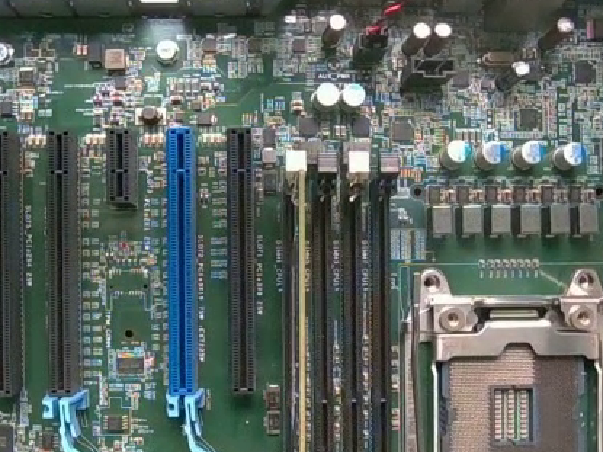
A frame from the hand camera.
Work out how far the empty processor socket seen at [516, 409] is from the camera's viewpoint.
approximately 20.5 cm

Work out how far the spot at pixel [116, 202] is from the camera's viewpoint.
approximately 19.3 cm

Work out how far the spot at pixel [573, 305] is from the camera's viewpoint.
approximately 20.8 cm

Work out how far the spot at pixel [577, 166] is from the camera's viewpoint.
approximately 21.7 cm

